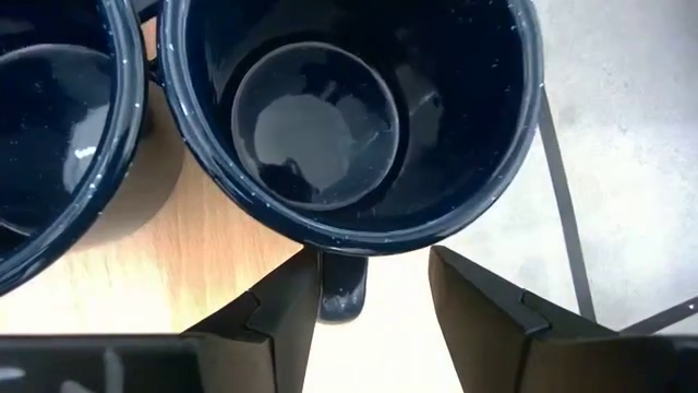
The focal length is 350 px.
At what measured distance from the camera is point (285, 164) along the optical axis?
0.13 metres

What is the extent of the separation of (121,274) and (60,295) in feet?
0.08

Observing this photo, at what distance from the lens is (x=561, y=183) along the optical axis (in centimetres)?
133.0

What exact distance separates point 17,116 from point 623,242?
176.6cm

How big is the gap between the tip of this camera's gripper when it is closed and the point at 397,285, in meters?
0.08

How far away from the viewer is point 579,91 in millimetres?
1380

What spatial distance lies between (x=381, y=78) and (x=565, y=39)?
161.1cm

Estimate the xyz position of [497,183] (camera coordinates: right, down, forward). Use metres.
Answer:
(0.035, -0.004, 0.082)

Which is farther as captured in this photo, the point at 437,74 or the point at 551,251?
the point at 551,251

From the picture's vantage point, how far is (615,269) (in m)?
1.38

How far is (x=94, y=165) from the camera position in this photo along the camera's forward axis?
0.07 meters

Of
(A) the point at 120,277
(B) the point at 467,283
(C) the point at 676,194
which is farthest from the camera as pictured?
(C) the point at 676,194

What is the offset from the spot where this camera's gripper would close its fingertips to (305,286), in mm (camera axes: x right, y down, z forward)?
(-20, 1, -29)

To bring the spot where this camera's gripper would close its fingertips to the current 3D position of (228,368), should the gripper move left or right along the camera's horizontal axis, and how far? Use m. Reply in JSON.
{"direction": "left", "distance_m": 0.024}

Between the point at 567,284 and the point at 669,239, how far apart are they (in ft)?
1.82

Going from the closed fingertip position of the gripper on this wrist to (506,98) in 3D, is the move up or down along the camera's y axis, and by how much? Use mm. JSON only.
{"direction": "up", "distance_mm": 44}

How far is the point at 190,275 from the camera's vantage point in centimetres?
16.1

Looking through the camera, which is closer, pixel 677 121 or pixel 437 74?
pixel 437 74

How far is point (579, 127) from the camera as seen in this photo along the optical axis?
1369 mm

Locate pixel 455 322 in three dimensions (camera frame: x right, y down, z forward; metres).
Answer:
(0.027, 0.031, 0.089)

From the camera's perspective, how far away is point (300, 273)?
84 millimetres

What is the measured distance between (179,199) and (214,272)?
1.46 inches

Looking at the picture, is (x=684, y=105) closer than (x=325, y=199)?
No

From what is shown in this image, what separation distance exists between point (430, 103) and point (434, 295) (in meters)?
0.06

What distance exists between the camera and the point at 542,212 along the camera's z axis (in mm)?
1296

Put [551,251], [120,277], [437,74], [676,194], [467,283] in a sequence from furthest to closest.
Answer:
[676,194], [551,251], [120,277], [437,74], [467,283]

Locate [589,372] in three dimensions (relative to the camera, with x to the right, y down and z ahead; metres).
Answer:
(0.033, 0.024, 0.048)
